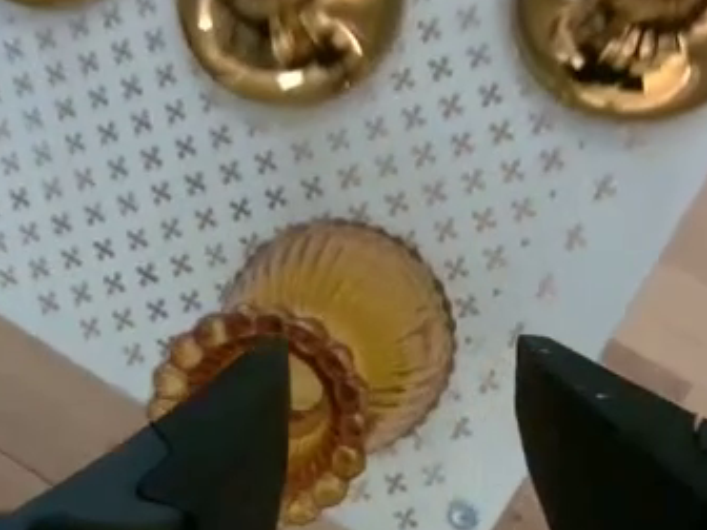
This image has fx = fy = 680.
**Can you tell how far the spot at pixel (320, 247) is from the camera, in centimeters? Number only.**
18.0

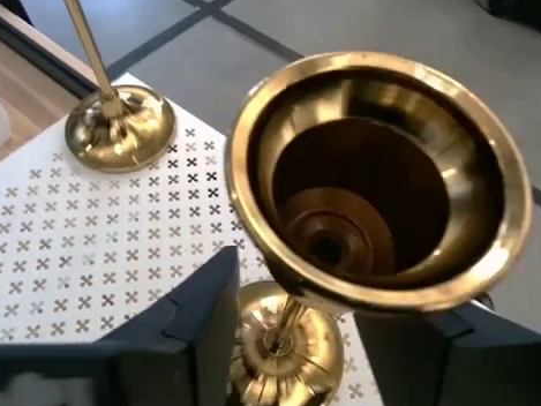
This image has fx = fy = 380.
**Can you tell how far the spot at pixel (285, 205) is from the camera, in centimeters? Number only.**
9.3

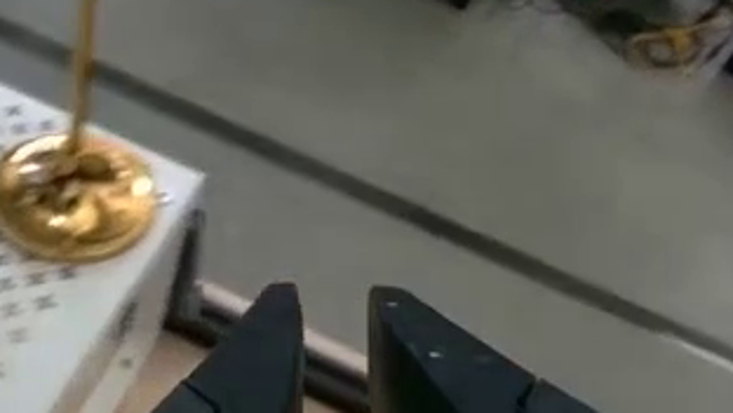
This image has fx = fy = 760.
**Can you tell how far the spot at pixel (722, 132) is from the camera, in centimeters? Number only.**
249.8

